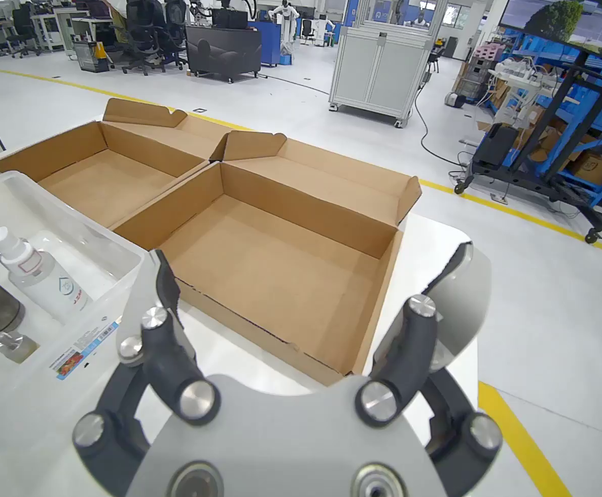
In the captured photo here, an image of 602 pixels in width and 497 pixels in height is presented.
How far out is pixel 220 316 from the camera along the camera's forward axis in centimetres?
28.0

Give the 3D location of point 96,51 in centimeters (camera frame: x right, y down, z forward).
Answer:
(-296.7, -283.4, 301.2)

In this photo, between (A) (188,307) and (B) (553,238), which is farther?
(B) (553,238)

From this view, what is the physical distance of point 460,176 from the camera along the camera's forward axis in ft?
6.51

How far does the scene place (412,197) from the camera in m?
0.41

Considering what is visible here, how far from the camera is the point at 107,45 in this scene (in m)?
3.08

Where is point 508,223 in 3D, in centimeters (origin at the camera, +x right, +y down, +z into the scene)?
(141.8, -16.7, 159.5)

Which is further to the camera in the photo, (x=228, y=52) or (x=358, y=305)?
(x=228, y=52)

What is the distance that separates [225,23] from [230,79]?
0.70 meters

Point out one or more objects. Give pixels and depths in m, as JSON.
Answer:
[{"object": "bottle", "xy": [38, 280], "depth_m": 0.214}]

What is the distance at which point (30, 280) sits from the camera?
21.0 cm

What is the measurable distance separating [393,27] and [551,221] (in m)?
2.37

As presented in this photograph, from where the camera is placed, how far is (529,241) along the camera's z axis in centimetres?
148.6

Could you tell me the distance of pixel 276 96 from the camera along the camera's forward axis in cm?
306.7

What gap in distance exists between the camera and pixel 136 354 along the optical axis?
0.259 feet

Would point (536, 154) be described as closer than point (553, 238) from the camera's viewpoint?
No

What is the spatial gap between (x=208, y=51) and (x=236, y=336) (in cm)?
411.3

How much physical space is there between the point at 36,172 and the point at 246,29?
162.71 inches
